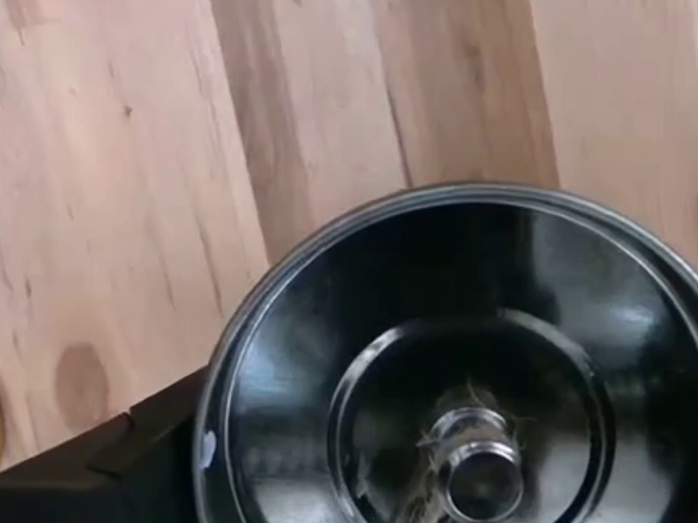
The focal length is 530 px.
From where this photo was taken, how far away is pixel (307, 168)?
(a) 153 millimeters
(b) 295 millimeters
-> a
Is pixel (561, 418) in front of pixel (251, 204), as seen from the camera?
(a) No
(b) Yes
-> b
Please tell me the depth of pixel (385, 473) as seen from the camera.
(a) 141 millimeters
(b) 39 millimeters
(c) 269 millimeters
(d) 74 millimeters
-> d
